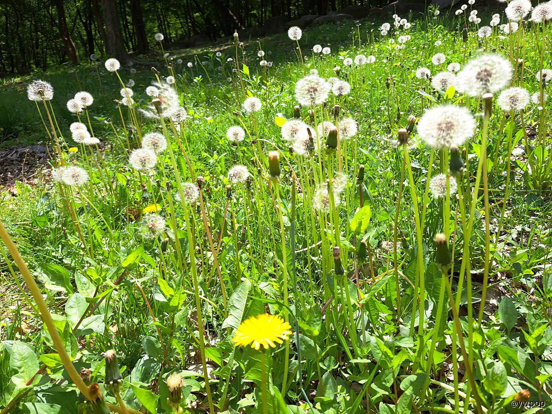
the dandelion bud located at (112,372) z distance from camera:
294mm.
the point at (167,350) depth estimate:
445mm.
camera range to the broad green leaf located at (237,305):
429mm.
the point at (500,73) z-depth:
274mm.
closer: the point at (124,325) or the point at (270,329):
The point at (270,329).
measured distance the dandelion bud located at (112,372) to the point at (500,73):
307mm.
